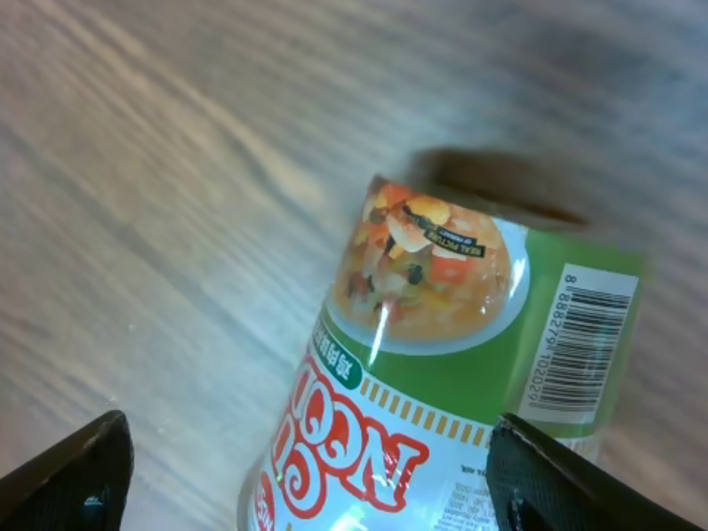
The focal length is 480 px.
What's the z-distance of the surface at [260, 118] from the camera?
0.176 metres
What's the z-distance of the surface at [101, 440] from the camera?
0.078 metres
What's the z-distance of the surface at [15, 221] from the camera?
0.230 metres
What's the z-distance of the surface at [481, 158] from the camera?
0.158 metres
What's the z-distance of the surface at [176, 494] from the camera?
0.253 metres
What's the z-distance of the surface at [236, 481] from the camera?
0.236 metres
